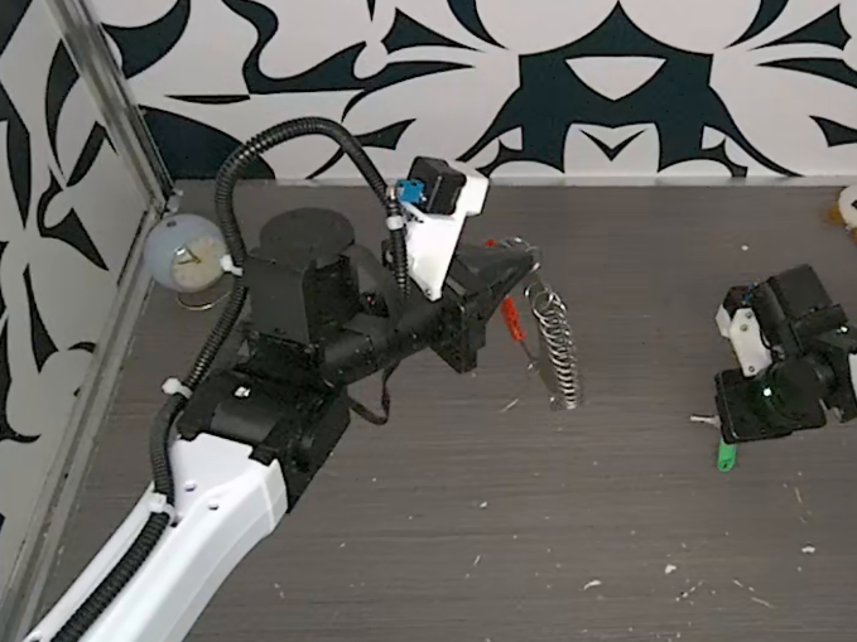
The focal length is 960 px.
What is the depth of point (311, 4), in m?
1.086
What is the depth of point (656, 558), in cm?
92.2
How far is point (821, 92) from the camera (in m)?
1.184
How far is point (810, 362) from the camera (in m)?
0.746
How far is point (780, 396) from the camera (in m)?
0.840
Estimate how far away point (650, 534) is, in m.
0.940
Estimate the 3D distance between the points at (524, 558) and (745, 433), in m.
0.245
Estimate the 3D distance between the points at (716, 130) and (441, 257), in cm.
66.4
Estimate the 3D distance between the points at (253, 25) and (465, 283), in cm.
60.9
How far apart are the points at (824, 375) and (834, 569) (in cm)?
28.1
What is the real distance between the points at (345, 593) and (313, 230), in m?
0.453
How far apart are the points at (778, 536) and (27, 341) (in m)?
0.799
